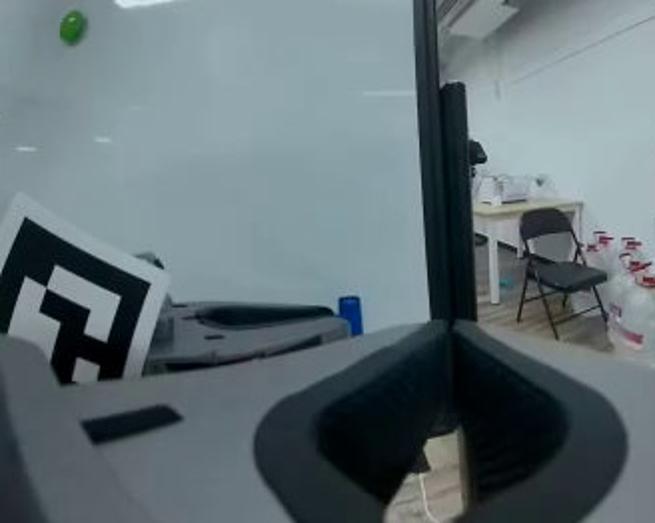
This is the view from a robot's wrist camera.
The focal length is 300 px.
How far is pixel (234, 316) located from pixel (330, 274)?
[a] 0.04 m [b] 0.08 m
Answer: b
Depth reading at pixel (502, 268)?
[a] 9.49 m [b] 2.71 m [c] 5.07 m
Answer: b
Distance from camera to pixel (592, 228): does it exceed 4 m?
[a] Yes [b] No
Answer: b
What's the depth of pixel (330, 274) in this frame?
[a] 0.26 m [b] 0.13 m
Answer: a
